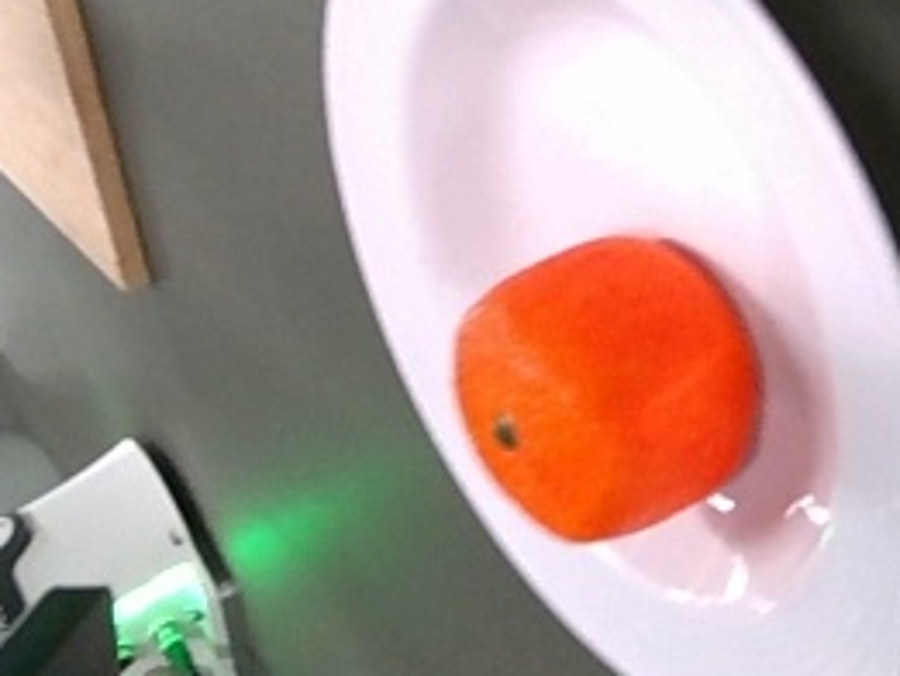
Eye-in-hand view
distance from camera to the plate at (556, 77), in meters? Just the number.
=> 0.319
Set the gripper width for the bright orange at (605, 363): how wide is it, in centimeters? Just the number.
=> 6.7
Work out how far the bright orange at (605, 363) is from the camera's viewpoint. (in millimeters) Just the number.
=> 282
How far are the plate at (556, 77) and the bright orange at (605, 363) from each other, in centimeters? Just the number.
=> 7.4
